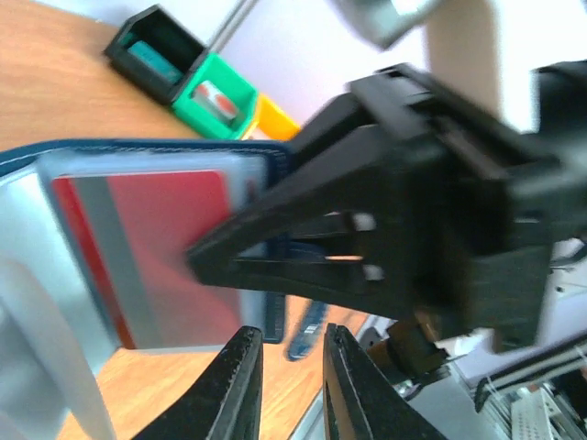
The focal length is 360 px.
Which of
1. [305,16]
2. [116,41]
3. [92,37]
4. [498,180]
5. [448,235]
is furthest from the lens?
[305,16]

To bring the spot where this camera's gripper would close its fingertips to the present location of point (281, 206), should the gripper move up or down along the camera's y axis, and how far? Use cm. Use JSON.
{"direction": "up", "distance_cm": 3.7}

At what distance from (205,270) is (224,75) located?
26.11 inches

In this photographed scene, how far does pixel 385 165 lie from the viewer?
3.54 inches

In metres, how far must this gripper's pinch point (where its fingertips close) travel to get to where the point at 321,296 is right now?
0.033

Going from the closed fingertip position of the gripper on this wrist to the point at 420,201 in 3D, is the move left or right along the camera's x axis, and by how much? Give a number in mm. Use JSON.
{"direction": "right", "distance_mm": 34}

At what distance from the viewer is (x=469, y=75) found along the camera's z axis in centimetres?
9.8

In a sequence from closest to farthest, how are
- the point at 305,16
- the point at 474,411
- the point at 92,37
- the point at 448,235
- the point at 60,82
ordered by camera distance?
1. the point at 448,235
2. the point at 60,82
3. the point at 92,37
4. the point at 474,411
5. the point at 305,16

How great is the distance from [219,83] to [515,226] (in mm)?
715

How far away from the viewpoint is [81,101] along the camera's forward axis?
0.476 m

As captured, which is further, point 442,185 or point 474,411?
point 474,411

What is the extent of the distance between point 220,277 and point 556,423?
109.1cm

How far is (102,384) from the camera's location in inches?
11.62

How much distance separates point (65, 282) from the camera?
5.06 inches

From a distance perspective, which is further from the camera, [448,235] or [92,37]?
[92,37]

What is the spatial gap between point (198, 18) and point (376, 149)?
868 millimetres

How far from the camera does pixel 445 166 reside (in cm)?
9.0

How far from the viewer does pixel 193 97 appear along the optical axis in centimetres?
66.0

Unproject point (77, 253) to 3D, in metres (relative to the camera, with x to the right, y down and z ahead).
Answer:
(-0.077, 0.013, 0.129)

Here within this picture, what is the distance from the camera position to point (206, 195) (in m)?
0.116

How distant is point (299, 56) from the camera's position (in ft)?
2.663

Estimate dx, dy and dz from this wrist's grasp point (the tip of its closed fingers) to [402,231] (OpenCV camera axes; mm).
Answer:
(31, -30, 5)

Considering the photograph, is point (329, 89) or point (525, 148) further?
point (329, 89)

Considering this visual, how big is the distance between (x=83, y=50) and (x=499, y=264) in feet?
2.123

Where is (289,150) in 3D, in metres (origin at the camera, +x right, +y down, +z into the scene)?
(0.000, -0.022, 0.118)

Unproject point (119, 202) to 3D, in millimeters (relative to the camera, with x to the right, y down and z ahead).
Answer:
(-55, -5, 116)

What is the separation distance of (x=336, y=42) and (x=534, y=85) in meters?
0.743
